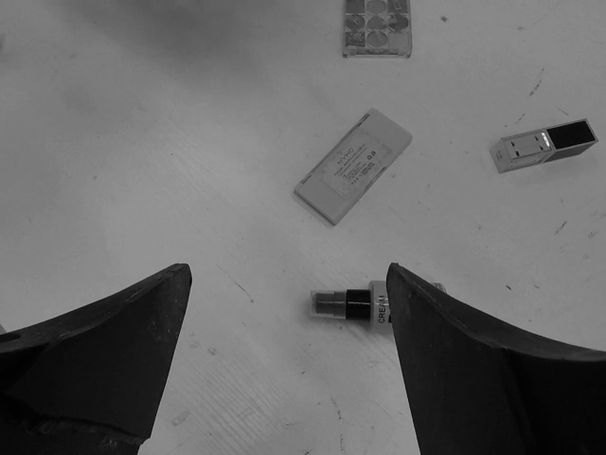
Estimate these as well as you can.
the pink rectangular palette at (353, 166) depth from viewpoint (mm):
313
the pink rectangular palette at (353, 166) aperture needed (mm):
47
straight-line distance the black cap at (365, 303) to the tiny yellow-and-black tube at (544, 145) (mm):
197
